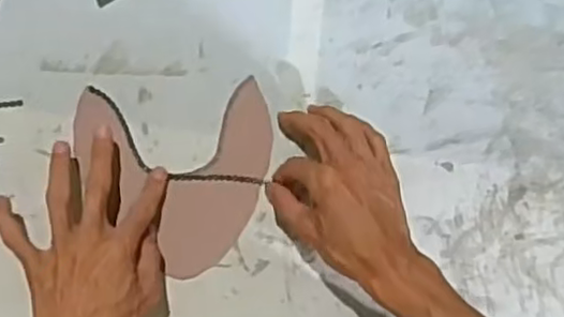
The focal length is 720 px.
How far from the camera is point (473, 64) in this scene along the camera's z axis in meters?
0.667

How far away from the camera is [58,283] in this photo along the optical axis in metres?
0.550

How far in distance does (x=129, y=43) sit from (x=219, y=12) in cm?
8.3

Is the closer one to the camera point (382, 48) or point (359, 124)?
point (359, 124)

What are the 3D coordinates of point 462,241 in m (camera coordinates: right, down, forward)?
(0.167, 0.076, 0.660)

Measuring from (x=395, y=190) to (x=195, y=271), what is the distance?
18.6 centimetres

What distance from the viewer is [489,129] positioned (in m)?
0.669

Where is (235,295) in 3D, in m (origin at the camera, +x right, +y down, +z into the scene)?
(-0.039, 0.118, 0.636)

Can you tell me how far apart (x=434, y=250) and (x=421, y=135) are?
0.106 metres

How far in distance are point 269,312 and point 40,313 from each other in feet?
0.628

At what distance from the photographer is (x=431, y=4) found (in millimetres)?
669

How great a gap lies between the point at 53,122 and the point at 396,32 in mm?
314

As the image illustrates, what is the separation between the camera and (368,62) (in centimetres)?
66.1

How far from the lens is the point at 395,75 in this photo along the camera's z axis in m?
0.663

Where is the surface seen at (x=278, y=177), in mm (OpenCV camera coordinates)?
(-2, 16, 627)

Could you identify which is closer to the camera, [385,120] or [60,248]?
[60,248]

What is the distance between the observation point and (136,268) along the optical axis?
577mm

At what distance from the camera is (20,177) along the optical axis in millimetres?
627

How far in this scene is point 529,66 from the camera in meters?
0.678

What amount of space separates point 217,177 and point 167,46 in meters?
0.122
